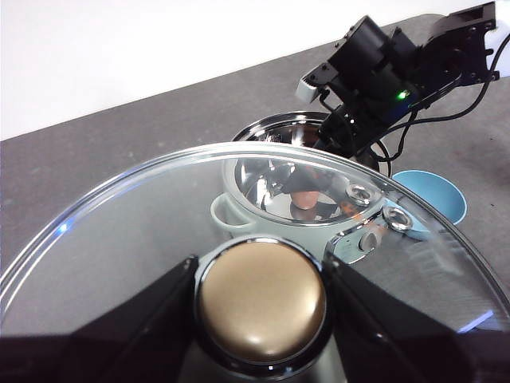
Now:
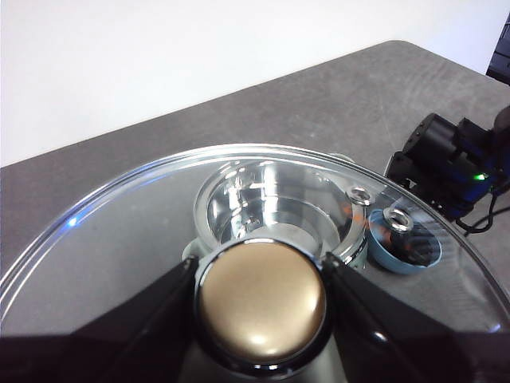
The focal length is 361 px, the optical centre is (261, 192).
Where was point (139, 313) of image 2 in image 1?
on the gripper
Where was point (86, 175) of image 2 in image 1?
[120, 138]
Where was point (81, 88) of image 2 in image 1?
[117, 53]
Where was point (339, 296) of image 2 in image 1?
on the gripper
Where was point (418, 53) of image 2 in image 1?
hidden
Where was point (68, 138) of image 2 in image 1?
[103, 103]
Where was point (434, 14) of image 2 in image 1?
out of view
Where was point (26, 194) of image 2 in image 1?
[64, 153]
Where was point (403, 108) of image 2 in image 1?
hidden
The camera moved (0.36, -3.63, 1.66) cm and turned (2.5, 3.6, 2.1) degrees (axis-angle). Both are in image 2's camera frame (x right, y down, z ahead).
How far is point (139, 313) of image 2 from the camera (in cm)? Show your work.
Match in image 1: it moves with the camera, so can't triangulate
Depth ≈ 8.8 cm
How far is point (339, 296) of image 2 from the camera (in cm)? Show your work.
Match in image 1: it moves with the camera, so can't triangulate
Depth ≈ 10.5 cm
